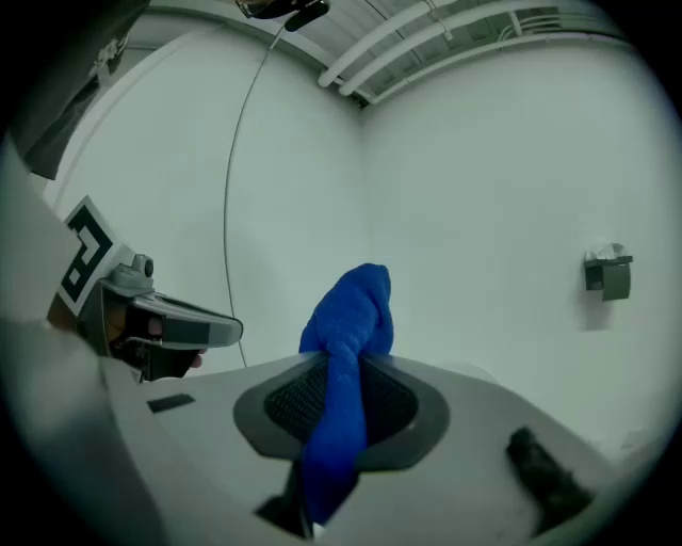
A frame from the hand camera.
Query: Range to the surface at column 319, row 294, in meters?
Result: 0.759 m
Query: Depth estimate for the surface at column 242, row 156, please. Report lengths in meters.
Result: 0.497 m
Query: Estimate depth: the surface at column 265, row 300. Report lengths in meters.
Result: 0.581 m
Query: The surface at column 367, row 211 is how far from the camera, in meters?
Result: 0.998 m
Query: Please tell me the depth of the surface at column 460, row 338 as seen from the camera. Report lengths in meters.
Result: 0.561 m
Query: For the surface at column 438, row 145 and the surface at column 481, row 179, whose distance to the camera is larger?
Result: the surface at column 438, row 145
